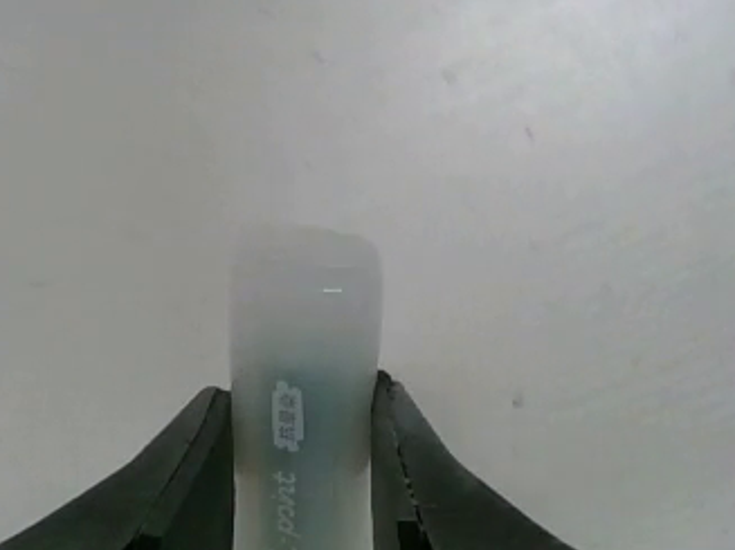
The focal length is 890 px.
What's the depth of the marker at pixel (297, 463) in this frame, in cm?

15.0 cm.

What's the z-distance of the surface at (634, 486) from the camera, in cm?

24.0 cm.

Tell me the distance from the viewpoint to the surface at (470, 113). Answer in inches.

9.8 in.

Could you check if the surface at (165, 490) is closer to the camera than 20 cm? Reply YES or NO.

YES.

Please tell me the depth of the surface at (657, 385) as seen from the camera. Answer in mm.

239 mm.

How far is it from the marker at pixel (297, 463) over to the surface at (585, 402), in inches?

4.6 in.

